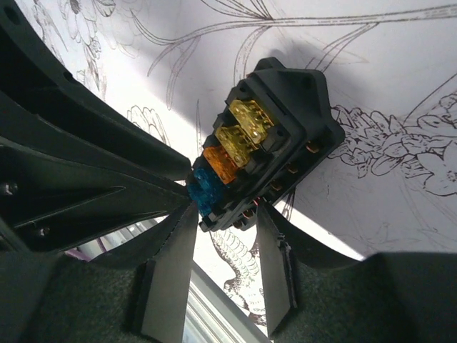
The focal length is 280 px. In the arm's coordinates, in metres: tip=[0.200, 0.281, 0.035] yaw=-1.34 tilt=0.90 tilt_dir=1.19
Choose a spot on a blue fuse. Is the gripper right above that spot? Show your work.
Blue fuse: pixel (197, 194)
Going straight down, the gripper lands at: (220, 207)
Error right in the image ≈ -0.010 m
Error up in the image ≈ 0.005 m
Image right, in the arm's axes = (cos(yaw), sin(yaw)) = (cos(-1.34), sin(-1.34)) = (0.229, -0.973)
Image up, in the arm's axes = (-sin(yaw), cos(yaw)) = (0.973, 0.229)
Move = error right * image right + error up * image up = -0.010 * (0.229, -0.973) + 0.005 * (0.973, 0.229) = (0.003, 0.011) m
Target = tip + move = (0.200, 0.281) + (0.003, 0.011) = (0.203, 0.292) m
Distance to move = sqrt(0.003^2 + 0.011^2) = 0.011 m
Lined up (within 0.02 m)? 0.011 < 0.02, so yes
